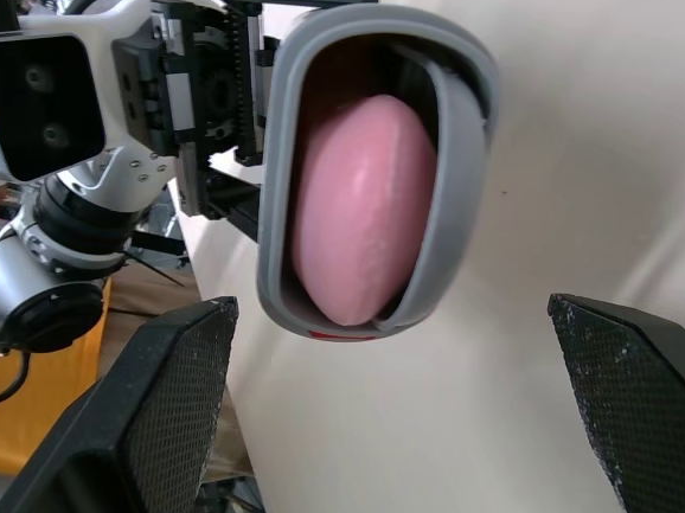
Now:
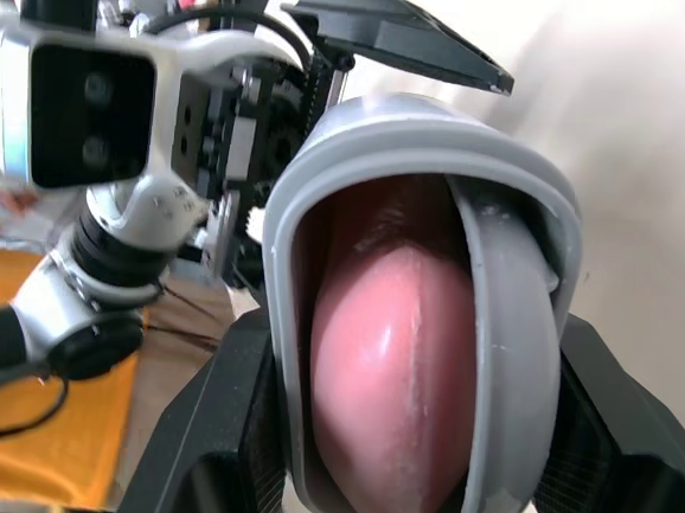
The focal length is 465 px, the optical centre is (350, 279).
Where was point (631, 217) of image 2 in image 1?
[543, 120]
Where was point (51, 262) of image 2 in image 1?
[11, 232]
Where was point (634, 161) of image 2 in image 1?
[544, 70]
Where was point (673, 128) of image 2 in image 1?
[574, 36]
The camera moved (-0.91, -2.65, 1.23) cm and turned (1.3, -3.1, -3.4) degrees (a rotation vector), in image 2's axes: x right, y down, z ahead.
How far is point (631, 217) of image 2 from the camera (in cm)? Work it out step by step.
In image 1: (543, 120)
Lens distortion: small
With the camera's turn undone = (543, 120) rotated by (-1.3, 3.1, 3.4) degrees = (581, 141)
Disparity in y = 141 − 217 = -76 px
Pixels from centre = 141 − 279 = -138 px
Depth = (focal length × move down − pixels from centre × move ahead) / disparity = (465 × (-2.65) − (-138) × 1.23) / (-76) = (-1232.25 − (-169.74)) / (-76) = -1062.51 / (-76) = 14.0 cm
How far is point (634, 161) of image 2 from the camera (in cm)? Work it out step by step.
In image 1: (544, 70)
Lens distortion: small
With the camera's turn undone = (544, 70) rotated by (-1.3, 3.1, 3.4) degrees = (584, 90)
Disparity in y = 90 − 161 = -71 px
Pixels from centre = 90 − 279 = -189 px
Depth = (focal length × move down − pixels from centre × move ahead) / disparity = (465 × (-2.65) − (-189) × 1.23) / (-71) = (-1232.25 − (-232.47)) / (-71) = -999.78 / (-71) = 14.1 cm
